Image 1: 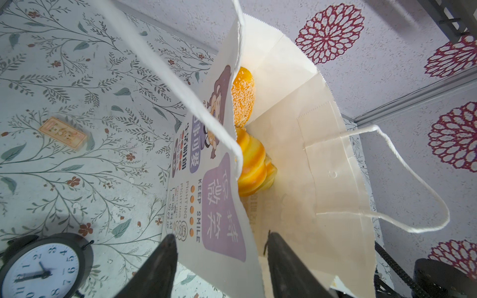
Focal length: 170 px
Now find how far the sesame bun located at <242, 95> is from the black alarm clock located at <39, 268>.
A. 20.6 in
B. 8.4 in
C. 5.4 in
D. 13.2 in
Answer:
D
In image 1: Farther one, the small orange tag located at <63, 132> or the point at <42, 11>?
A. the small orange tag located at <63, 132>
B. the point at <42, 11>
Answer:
B
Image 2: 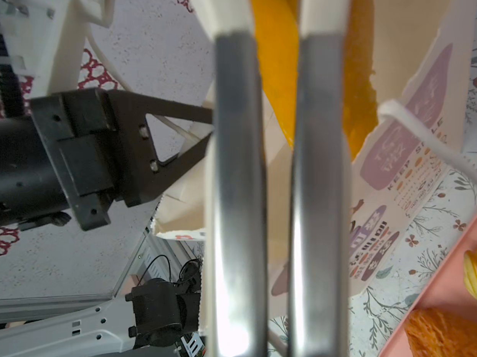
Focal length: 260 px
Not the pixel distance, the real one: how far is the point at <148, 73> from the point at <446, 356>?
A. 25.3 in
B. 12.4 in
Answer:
A
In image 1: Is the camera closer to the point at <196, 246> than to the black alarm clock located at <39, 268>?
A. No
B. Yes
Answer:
B
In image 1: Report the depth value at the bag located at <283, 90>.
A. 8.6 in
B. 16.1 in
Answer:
A
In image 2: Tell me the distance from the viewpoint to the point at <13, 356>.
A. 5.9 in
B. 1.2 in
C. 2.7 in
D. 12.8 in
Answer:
D
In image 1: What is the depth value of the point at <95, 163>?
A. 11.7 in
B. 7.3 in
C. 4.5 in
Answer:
A
